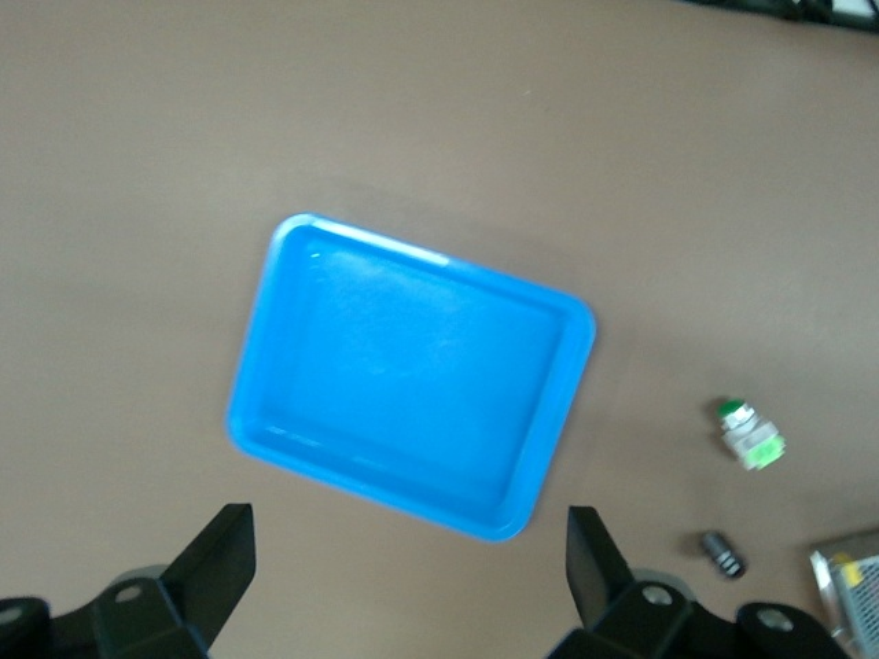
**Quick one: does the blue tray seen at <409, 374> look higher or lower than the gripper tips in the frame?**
higher

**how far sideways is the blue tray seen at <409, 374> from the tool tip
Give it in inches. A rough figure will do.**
1 in to the left

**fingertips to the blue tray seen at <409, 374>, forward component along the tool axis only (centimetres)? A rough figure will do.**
40 cm

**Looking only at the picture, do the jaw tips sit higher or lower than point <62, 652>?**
higher

